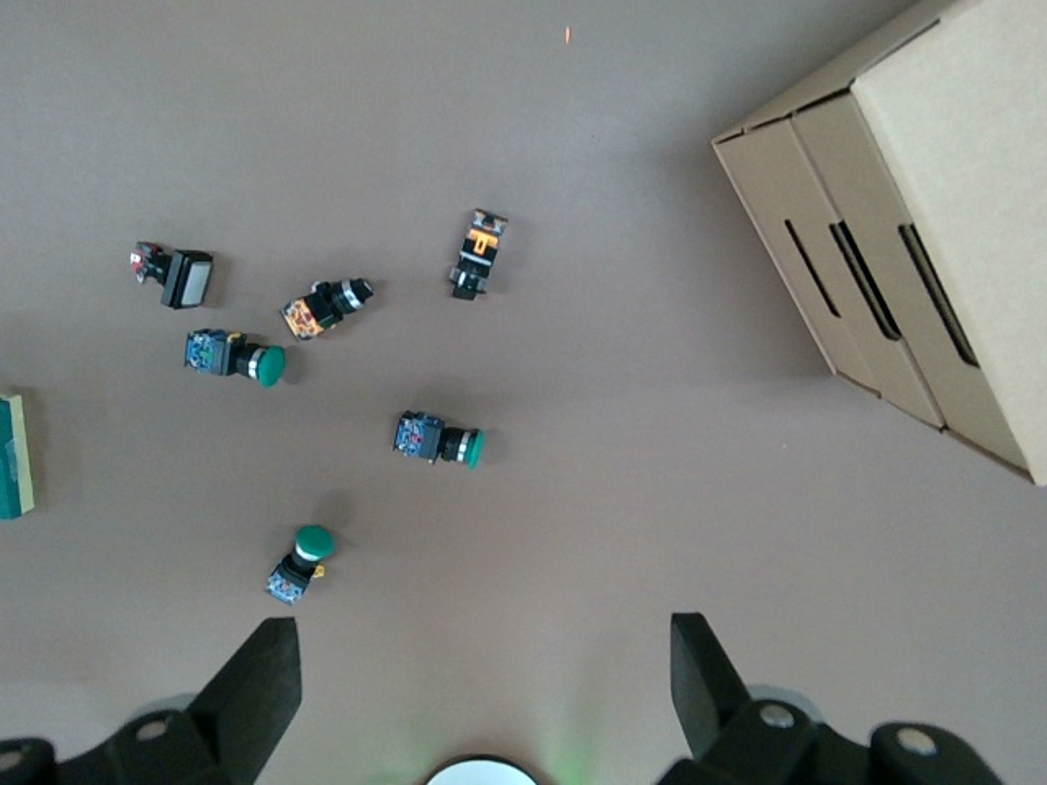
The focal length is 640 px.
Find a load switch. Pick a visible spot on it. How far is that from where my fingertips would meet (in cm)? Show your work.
Where the fingertips would meet: at (485, 625), depth ≈ 16.4 cm
Load switch: at (10, 457), depth ≈ 59.3 cm
Ahead = object depth - fingertip depth = 59.3 - 16.4 = 42.9 cm
Right of the fingertips ≈ -47.8 cm
Down from the fingertips ≈ -0.1 cm
Distance = √(ahead² + right² + down²) = √(42.9² + (-47.8)² + (-0.1)²) = 64.2 cm
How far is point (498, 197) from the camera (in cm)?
54.7
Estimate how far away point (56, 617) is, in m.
0.672
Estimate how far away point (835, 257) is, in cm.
42.9
